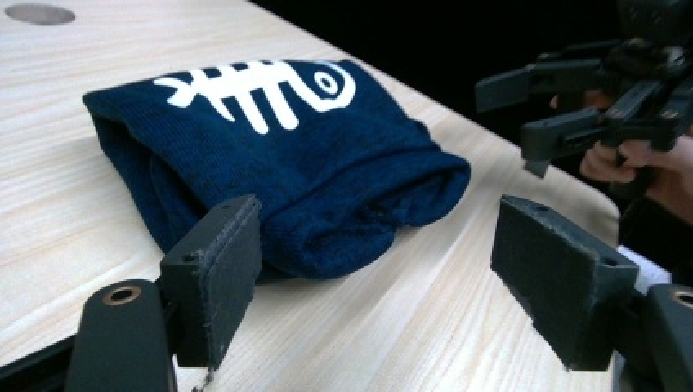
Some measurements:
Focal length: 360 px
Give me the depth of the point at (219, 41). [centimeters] Depth: 37.9 centimeters.
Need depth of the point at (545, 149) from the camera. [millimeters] Maybe 200 millimeters.
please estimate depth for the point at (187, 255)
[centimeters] Estimated at 6.8 centimeters.
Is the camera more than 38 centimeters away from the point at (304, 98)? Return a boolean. False
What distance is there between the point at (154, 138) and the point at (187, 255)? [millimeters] Approximately 112 millimeters.
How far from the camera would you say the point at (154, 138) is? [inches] Roughly 6.2 inches.
